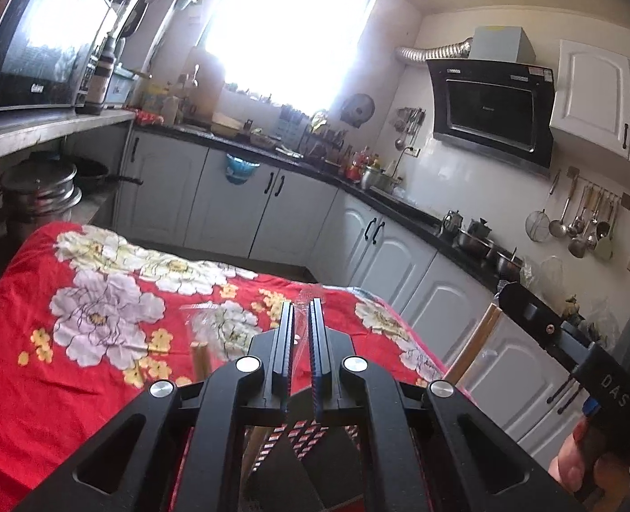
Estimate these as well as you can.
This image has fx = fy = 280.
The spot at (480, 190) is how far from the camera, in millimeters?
1426 millimeters
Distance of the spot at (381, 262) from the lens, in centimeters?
133.8 centimeters
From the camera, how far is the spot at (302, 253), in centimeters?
183.3 centimeters
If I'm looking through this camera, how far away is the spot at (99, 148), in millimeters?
955 millimeters
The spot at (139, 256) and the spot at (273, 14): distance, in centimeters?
208.8 centimeters
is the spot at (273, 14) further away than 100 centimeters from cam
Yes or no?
Yes
